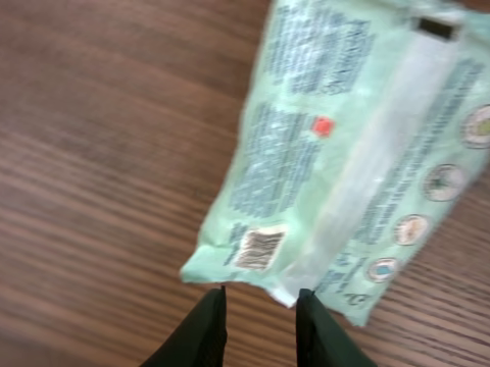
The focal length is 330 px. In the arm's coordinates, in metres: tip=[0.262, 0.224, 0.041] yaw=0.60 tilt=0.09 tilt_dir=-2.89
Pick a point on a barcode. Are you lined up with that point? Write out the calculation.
Barcode: at (261, 240)
Going straight down, the gripper lands at: (268, 235)
Error right in the picture ≈ -0.002 m
Error up in the picture ≈ -0.002 m
Picture right, in the arm's axes = (cos(yaw), sin(yaw)) = (cos(0.60), sin(0.60)) = (0.825, 0.565)
Picture up, in the arm's axes = (-sin(yaw), cos(yaw)) = (-0.565, 0.825)
Move = error right · picture right + error up · picture up = -0.002 · (0.825, 0.565) + (-0.002) · (-0.565, 0.825) = (-0.001, -0.003) m
Target = tip + move = (0.262, 0.224) + (-0.001, -0.003) = (0.261, 0.221) m
Length of the move = √((-0.001)² + (-0.003)²) = 0.003 m
Lined up (within 0.02 m)? 0.003 < 0.02, so yes
